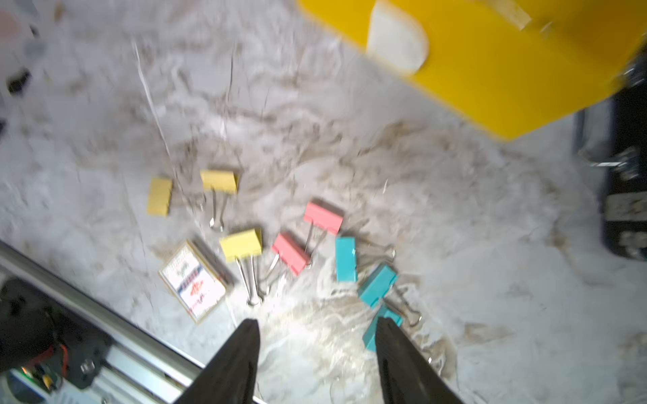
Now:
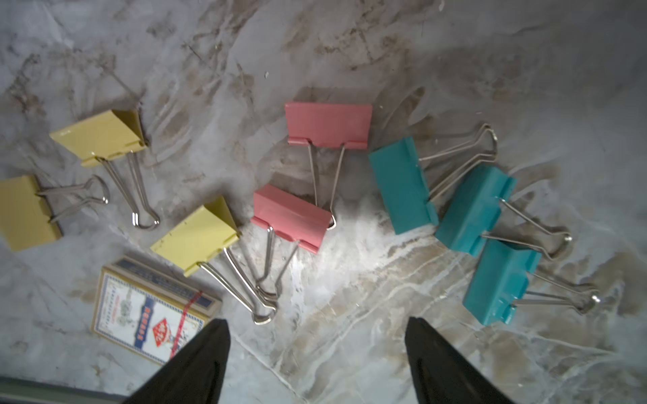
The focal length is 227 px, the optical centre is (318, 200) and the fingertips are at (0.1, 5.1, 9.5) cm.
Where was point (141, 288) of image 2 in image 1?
[199, 259]
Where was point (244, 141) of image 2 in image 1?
[282, 208]
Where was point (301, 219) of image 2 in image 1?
[296, 256]
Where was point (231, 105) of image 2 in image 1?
[283, 191]
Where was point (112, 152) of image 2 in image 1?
[219, 187]
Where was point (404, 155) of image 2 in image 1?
[351, 246]
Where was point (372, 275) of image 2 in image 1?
[319, 302]
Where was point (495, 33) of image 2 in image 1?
[403, 210]
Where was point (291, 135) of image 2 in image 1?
[305, 215]
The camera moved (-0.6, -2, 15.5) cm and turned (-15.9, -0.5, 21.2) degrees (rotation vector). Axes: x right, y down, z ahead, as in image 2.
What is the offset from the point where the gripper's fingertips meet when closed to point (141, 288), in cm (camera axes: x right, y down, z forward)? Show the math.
Same point in image 1: (199, 259)
Lens distortion: small
Without the rotation = (199, 259) rotated by (15.9, 0.5, -21.2) degrees = (224, 232)
Disparity in x = 224 - 141 = 83 px
Pixels from centre = 224 - 318 = -94 px
Depth = (focal length * move right - pixels from centre * move ahead) / disparity = (227 * (-0.6) - (-94) * 15.5) / 83 = (-136.2 - (-1457)) / 83 = 1320.8 / 83 = 15.9 cm
Right of the camera ≈ -12.5 cm
Down from the camera ≈ 5.8 cm
Offset = (right, down, depth) - fingertips = (-12.5, 5.8, 15.9) - (0.1, 5.1, 9.5) = (-12.6, 0.7, 6.4) cm
Between the fingers? no
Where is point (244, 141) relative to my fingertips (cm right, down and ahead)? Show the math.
Same point in image 1: (282, 208)
Lens distortion: small
Without the rotation = (282, 208) rotated by (15.9, 0.5, -21.2) degrees = (277, 158)
Disparity in x = 277 - 244 = 33 px
Pixels from centre = 277 - 318 = -41 px
Depth = (focal length * move right - pixels from centre * move ahead) / disparity = (227 * (-0.6) - (-41) * 15.5) / 33 = (-136.2 - (-635.5)) / 33 = 499.3 / 33 = 15.1 cm
Right of the camera ≈ -5.0 cm
Down from the camera ≈ -3.7 cm
Offset = (right, down, depth) - fingertips = (-5.0, -3.7, 15.1) - (0.1, 5.1, 9.5) = (-5.1, -8.8, 5.6) cm
Between the fingers? no
